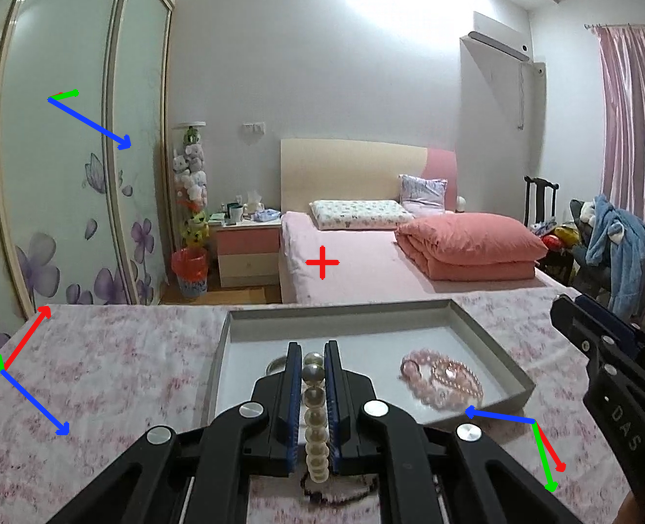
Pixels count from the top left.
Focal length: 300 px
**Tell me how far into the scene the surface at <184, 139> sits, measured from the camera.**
6.0 ft.

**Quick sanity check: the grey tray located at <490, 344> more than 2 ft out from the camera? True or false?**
False.

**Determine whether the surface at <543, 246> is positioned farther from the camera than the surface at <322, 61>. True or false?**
False.

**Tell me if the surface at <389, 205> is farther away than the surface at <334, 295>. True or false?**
True.

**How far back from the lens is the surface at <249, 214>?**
6.9 ft.

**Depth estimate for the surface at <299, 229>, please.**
6.2 ft.

